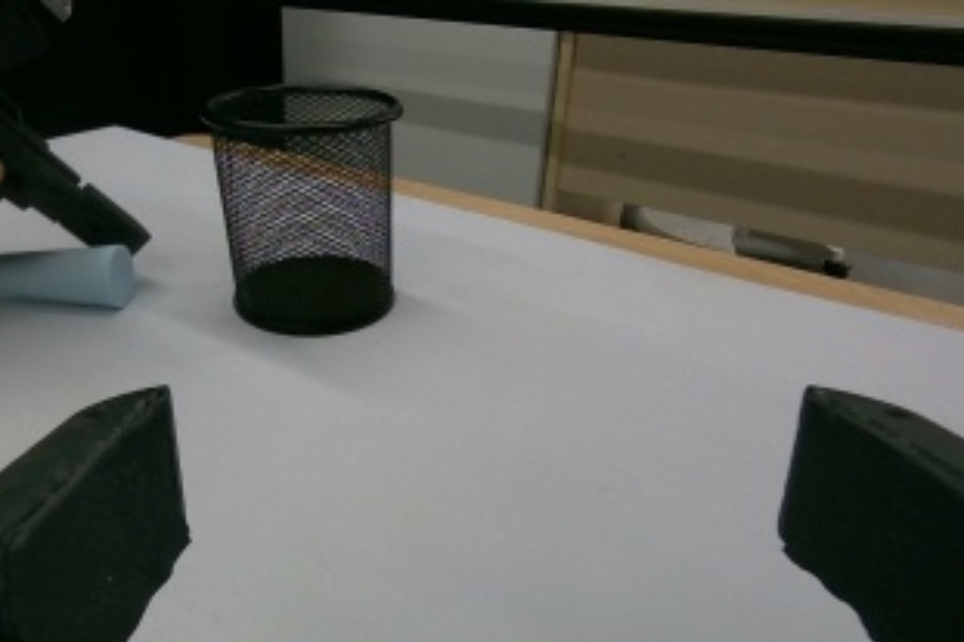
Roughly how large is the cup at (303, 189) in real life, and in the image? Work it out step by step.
Real size ≈ 12.7 cm
Opposite edges: (303, 85), (303, 333)
Apparent size = 333 - 85 = 248 px
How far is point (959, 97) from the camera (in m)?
1.078
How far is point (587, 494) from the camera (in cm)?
23.2
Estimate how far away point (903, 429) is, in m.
0.080
